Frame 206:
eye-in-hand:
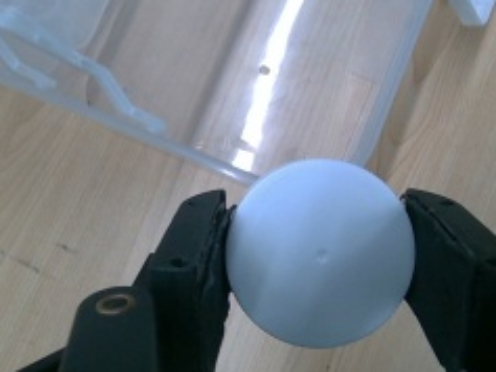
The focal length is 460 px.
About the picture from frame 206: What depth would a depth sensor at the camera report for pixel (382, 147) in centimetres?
28.3 cm
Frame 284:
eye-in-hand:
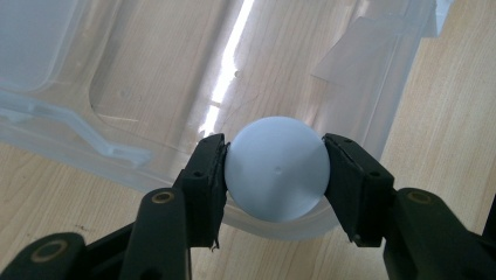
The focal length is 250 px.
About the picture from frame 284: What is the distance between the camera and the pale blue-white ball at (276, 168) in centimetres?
8.8 cm
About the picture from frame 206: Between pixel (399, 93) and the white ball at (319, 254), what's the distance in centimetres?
22.7 cm
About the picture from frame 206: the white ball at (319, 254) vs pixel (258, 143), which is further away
pixel (258, 143)
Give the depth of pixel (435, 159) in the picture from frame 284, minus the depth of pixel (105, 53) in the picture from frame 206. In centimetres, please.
-11.0 cm
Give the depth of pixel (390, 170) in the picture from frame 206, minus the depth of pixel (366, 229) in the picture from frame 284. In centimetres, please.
20.6 cm
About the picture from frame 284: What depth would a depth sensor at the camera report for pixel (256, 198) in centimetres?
8.8 cm
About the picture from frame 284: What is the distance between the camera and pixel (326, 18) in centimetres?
20.1 cm
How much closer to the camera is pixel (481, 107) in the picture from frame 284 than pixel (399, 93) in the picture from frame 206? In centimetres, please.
8.6 cm
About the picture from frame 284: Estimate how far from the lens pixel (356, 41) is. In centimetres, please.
20.1 cm
